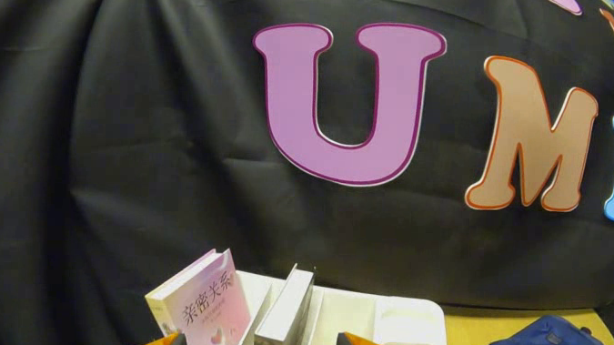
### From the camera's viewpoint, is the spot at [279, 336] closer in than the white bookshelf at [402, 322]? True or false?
true

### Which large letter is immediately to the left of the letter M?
The letter U

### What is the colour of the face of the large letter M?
The face of the letter M is a tan-orange colour.

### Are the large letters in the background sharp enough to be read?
Yes, clearly legible

